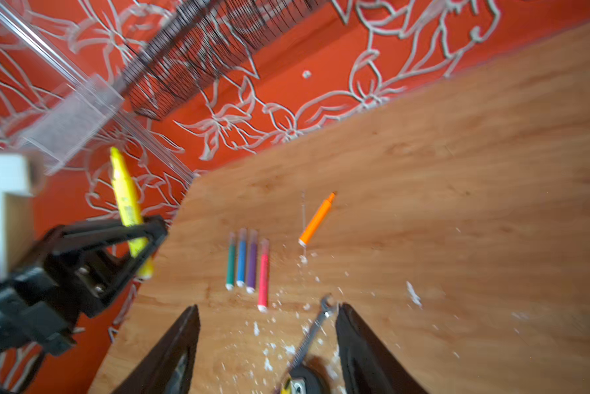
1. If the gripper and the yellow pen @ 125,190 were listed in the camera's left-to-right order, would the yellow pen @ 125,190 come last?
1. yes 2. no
2.
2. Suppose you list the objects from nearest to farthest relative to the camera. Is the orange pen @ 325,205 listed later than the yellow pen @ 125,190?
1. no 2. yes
2.
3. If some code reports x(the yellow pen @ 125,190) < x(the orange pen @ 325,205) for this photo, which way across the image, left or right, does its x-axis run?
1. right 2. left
1.
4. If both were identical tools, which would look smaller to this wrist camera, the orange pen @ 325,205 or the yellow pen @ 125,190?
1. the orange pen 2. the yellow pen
1.
